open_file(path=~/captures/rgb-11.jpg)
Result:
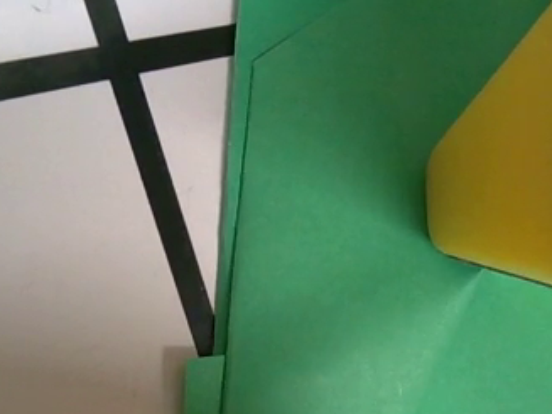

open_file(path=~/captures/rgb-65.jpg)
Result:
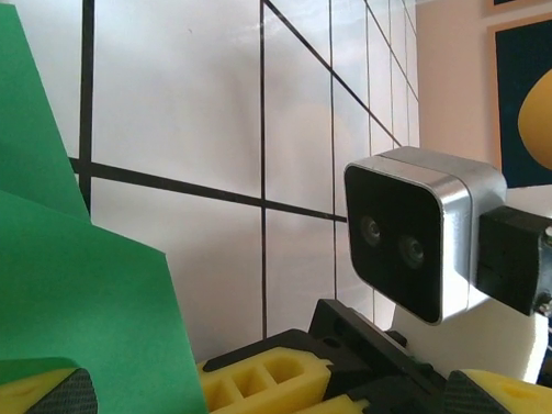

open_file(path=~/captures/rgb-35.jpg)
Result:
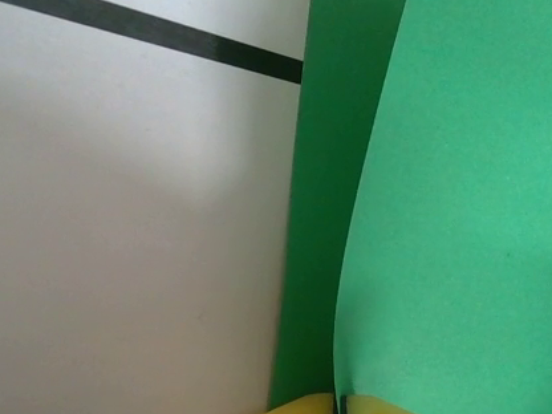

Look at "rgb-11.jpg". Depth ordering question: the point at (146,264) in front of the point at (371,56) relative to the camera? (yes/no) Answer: yes
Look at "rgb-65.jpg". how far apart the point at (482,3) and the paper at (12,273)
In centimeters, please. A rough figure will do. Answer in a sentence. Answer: Between the point at (482,3) and the paper at (12,273), the distance is 82cm.
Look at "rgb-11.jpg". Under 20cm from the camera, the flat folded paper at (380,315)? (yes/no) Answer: yes
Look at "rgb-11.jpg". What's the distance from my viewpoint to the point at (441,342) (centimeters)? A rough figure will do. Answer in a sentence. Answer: The distance between the lens and the point at (441,342) is 11cm.
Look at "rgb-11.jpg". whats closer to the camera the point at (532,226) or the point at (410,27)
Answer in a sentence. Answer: Looking at the point at (532,226) and the point at (410,27), the camera sits closer to the point at (532,226).
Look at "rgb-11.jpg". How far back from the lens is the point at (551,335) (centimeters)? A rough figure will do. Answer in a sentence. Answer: The camera depth at the point at (551,335) is 13cm.
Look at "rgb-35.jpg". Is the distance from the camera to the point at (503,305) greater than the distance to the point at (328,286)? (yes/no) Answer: yes
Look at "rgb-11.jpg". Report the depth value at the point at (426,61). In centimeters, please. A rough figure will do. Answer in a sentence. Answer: The z-distance from the camera to the point at (426,61) is 11cm.
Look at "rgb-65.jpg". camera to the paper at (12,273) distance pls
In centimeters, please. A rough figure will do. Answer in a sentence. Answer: The camera depth at the paper at (12,273) is 8cm.
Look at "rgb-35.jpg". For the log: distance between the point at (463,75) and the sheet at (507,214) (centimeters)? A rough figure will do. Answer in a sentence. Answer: The estimated distance from the sheet at (507,214) to the point at (463,75) is 3cm.
